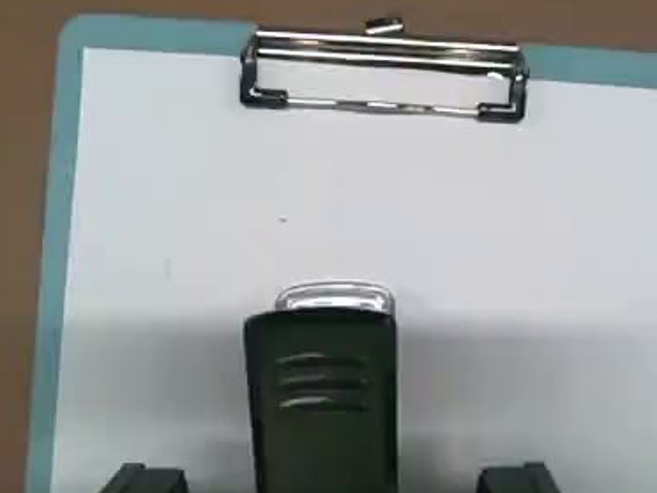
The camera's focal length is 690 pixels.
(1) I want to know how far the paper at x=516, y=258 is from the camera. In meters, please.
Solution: 0.227 m.
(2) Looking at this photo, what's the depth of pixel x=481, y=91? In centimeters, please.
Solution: 23.0 cm.
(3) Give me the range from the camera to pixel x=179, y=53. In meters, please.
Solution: 0.236 m.
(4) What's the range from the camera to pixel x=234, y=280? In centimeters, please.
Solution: 23.0 cm.
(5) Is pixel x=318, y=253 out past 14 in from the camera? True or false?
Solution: False.
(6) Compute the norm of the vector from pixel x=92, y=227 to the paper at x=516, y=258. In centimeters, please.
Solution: 14.2 cm.
